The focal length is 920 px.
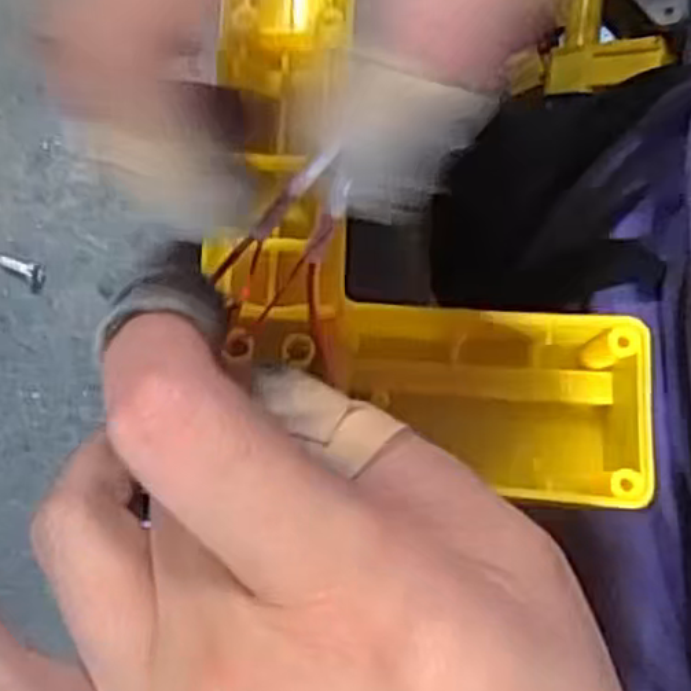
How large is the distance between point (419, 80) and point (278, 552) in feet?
0.241

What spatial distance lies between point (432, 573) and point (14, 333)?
14.5 cm

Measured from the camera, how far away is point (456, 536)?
6.32 inches

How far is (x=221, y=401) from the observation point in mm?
131

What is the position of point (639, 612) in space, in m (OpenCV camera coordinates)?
(0.082, 0.076, 0.274)

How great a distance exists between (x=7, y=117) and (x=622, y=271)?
192 millimetres

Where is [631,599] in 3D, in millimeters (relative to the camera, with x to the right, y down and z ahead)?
(81, 73, 275)

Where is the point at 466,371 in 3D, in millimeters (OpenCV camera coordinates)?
(29, 6, 230)

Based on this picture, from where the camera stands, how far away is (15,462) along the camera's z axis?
0.730ft

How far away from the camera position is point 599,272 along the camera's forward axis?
29.9cm

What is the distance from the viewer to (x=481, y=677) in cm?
13.6

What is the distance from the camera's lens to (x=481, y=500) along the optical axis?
0.166 meters

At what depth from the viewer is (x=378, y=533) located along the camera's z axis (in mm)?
134

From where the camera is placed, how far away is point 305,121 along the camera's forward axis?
0.138 metres

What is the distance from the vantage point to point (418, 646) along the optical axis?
132mm
